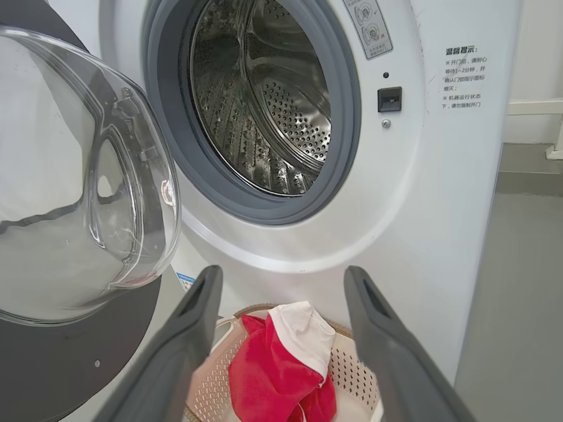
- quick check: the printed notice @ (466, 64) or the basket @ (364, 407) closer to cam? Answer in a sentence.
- Of the printed notice @ (466, 64) and the basket @ (364, 407), the camera is closer to the printed notice.
